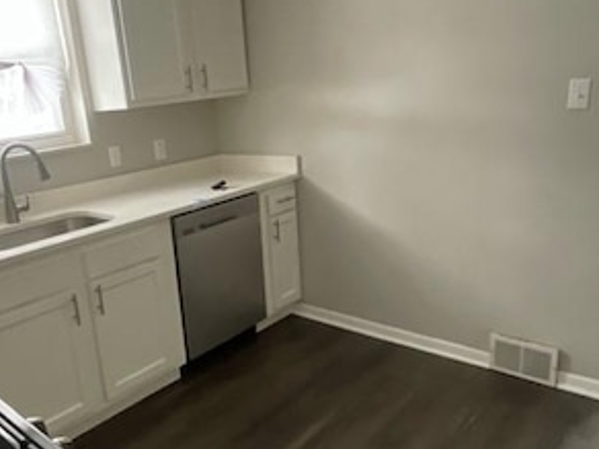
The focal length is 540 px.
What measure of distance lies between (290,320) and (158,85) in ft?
5.15

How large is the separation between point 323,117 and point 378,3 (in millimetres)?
623

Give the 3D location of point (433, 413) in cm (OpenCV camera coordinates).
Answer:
(54, 80, 236)

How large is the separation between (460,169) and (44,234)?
1.99 meters

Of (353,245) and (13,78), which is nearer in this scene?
(13,78)

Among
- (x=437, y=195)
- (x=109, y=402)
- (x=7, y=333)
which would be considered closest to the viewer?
(x=7, y=333)

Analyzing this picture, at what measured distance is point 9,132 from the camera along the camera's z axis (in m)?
2.47

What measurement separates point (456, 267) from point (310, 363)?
858mm

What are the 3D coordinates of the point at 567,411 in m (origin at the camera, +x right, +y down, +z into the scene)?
(1.07, 0.77, 2.37)

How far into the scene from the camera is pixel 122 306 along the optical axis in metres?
2.22

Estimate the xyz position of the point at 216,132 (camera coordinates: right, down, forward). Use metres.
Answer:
(-0.56, -0.59, 3.45)

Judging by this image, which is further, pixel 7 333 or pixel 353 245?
pixel 353 245

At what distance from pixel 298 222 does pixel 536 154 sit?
1.31 metres

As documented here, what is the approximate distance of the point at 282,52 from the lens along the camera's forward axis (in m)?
3.06

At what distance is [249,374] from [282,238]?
0.82m

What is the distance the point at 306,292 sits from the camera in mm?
3314

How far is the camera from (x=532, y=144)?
2.42m

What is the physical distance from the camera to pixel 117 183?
2.83m

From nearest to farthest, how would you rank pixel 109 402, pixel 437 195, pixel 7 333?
pixel 7 333, pixel 109 402, pixel 437 195

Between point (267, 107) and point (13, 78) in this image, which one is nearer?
point (13, 78)

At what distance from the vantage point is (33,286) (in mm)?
1871

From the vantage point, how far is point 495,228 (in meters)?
2.59

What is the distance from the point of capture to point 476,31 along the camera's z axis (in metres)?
2.45
